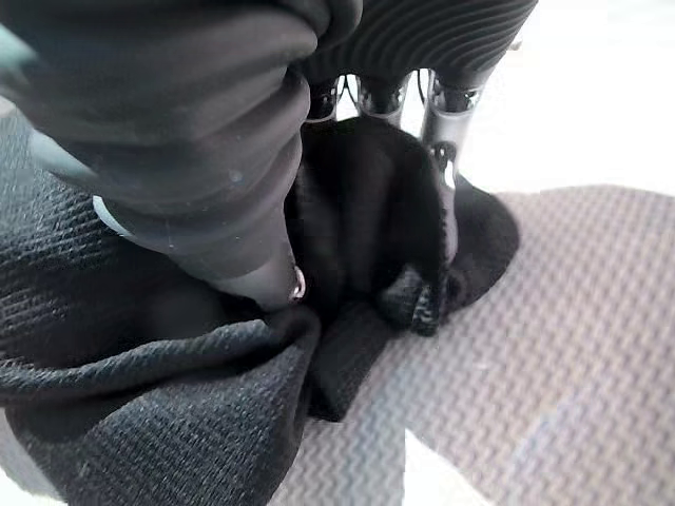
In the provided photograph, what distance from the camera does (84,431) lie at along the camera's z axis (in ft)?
0.226

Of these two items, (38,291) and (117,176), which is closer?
(117,176)

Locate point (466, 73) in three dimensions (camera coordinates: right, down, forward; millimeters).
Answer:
(36, -48, 84)

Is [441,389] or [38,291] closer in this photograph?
[38,291]

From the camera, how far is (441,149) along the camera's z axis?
0.103 metres

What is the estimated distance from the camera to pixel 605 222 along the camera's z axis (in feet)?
0.377

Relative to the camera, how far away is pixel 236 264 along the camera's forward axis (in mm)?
62

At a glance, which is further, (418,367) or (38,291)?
(418,367)

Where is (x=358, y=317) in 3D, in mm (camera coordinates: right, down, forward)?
(10, 13, 88)

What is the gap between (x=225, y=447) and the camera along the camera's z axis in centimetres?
6.5

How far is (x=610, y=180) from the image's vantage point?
12.3 cm

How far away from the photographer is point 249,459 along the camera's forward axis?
0.213ft

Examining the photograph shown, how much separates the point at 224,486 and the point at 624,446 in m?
0.097

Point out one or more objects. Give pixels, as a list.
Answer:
- black cloth [359,211]

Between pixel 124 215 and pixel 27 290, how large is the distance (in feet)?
0.108

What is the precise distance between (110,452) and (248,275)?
0.044m

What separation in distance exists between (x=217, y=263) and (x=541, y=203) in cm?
12.5

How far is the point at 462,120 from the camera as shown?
100mm
